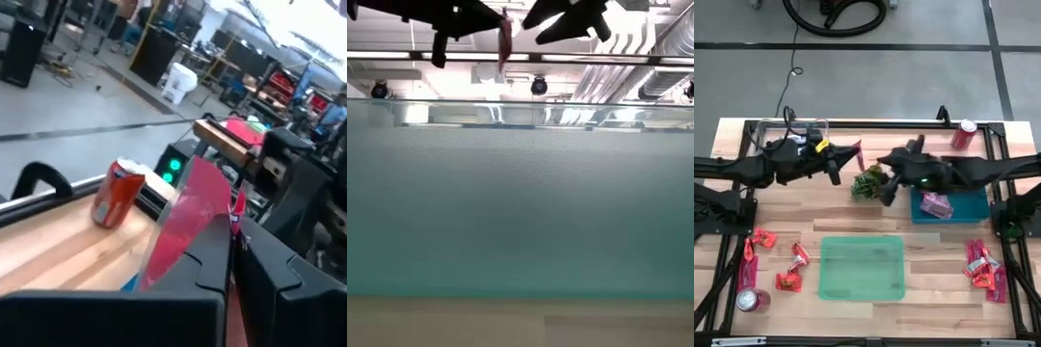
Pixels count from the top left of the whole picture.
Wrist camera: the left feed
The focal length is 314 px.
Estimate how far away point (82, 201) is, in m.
0.60
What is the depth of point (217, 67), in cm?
519.7
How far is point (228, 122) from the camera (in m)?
2.01
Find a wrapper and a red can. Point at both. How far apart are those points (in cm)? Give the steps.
Wrapper: pixel (188, 217), depth ≈ 11.1 cm
Red can: pixel (118, 194), depth ≈ 54.1 cm
Gap across the image ≈ 14.5 cm
Depth gap = 54.1 - 11.1 = 43.0 cm
Straight-line distance = sqrt(gap across the image^2 + depth gap^2) = sqrt(14.5^2 + 43.0^2) = 45.4 cm
